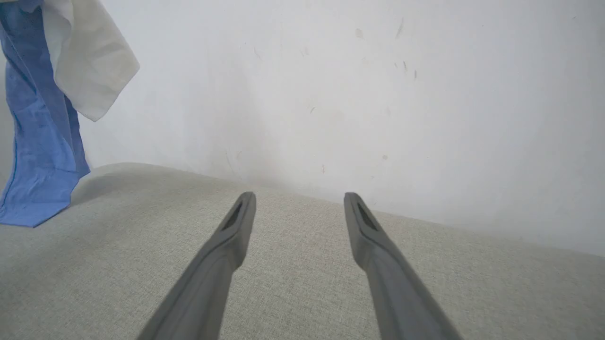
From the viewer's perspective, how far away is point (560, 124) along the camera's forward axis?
33.2 centimetres

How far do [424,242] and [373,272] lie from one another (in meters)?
0.266

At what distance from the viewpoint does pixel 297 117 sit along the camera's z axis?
494mm

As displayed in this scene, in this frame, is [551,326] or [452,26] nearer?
[551,326]

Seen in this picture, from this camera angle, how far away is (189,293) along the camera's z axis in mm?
63

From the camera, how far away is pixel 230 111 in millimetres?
552

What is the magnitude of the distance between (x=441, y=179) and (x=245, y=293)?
39.6 cm

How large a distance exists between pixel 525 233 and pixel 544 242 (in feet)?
0.127

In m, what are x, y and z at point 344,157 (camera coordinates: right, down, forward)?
(0.092, -0.025, 0.491)

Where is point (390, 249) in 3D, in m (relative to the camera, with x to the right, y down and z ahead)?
(0.029, 0.026, 0.074)

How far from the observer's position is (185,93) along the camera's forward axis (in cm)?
58.2

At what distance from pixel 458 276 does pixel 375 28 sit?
371 mm

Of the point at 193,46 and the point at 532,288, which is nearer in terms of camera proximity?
the point at 532,288

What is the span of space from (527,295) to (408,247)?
4.66 inches

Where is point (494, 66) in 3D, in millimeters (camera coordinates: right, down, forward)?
(289, -154, 336)

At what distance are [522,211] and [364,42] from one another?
0.410 meters

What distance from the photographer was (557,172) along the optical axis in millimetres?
358

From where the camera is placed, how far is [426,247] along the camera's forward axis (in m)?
0.287

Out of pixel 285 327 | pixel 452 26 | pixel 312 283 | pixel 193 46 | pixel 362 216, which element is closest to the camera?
pixel 362 216

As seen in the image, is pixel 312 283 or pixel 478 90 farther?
pixel 478 90

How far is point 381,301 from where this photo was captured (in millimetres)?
66

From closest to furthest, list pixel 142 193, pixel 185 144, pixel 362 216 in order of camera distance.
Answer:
1. pixel 362 216
2. pixel 142 193
3. pixel 185 144

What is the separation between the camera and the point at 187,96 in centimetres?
58.3
